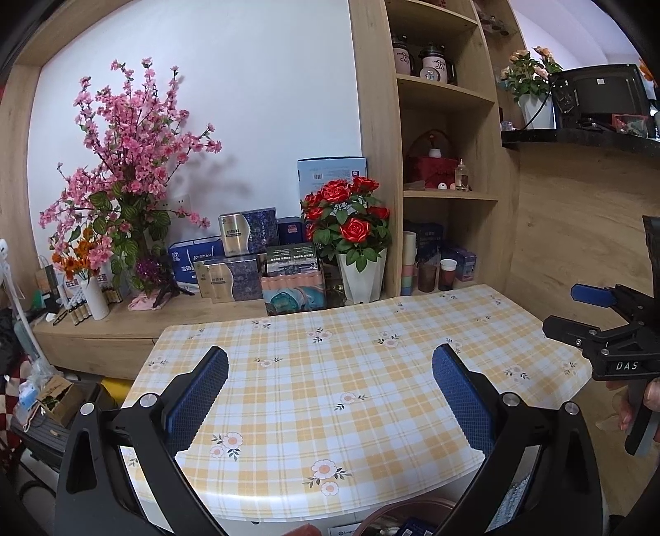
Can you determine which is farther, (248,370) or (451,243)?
(451,243)

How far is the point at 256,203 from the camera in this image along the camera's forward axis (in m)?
1.013

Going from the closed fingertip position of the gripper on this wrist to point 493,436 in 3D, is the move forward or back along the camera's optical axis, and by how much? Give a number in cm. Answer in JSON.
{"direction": "back", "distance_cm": 7.3}

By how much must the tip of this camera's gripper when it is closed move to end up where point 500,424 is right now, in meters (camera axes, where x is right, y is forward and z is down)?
(0.058, -0.071, 0.015)

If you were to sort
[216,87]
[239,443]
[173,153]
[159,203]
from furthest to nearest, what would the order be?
[159,203] > [216,87] > [173,153] > [239,443]

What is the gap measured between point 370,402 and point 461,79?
120.3 cm

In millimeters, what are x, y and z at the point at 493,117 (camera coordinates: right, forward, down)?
(604, 650, -575)

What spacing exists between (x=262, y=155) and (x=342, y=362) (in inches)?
33.36

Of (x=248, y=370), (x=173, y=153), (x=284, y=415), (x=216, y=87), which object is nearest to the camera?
(x=284, y=415)

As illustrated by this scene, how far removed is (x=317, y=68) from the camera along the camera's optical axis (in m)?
0.820

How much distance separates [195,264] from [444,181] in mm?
1035

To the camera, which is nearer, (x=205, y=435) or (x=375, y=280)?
(x=205, y=435)

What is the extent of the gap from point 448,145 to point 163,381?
51.93 inches

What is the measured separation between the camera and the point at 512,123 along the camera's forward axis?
2.145 feet

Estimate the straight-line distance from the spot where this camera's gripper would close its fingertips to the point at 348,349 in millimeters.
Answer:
505

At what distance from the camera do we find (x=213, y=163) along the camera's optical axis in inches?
36.30

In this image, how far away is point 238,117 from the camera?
0.863 m

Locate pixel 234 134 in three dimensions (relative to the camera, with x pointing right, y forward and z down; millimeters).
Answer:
(-392, 889, -582)

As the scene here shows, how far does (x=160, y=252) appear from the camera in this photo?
0.922 meters

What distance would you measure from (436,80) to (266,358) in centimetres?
107.2

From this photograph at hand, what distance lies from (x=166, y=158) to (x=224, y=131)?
29.7cm

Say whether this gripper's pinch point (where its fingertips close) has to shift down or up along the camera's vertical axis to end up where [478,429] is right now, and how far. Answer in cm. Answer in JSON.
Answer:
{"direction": "down", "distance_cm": 2.0}

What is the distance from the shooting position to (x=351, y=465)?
0.321 metres

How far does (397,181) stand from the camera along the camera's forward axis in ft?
2.279

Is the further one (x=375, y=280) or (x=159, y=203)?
(x=159, y=203)

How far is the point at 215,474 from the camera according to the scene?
0.289m

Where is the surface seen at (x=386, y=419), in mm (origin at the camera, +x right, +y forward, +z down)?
(106, 403, 267)
